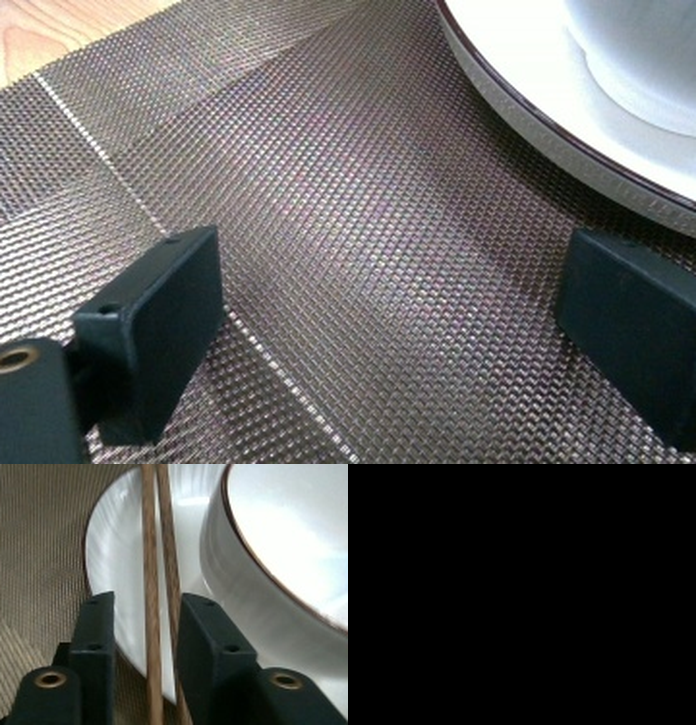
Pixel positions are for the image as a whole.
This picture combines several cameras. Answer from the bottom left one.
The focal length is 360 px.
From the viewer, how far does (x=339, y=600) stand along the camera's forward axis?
0.18m

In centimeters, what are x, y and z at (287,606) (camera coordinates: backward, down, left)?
(-12.7, 0.4, -3.7)

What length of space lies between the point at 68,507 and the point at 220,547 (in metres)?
0.12

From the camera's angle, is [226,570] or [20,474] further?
[20,474]

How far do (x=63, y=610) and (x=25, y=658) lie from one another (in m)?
0.03

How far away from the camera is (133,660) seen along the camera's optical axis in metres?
0.13

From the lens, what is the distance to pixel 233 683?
0.08 m

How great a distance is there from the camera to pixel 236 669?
0.08m

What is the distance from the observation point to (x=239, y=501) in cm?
17.8

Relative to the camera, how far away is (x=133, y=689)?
0.17 metres

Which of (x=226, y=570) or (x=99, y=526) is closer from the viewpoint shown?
(x=226, y=570)

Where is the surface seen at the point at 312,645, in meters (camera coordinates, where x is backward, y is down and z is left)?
(-0.133, 0.018, -0.047)

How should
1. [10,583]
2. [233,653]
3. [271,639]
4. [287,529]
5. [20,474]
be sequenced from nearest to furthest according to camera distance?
[233,653] < [271,639] < [10,583] < [287,529] < [20,474]

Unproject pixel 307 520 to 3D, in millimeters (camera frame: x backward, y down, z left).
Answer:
(-202, -38, -68)

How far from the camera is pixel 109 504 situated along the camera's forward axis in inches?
7.51

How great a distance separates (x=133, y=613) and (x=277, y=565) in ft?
0.26

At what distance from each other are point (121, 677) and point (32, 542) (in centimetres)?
9.3

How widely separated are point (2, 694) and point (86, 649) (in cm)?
9.7

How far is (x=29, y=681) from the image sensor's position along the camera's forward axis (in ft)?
0.21

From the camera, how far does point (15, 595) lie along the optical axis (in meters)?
0.17

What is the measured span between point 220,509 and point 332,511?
8.6 cm

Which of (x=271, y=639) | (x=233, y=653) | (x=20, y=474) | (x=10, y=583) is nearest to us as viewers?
(x=233, y=653)

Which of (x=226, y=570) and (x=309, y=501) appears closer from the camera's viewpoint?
(x=226, y=570)
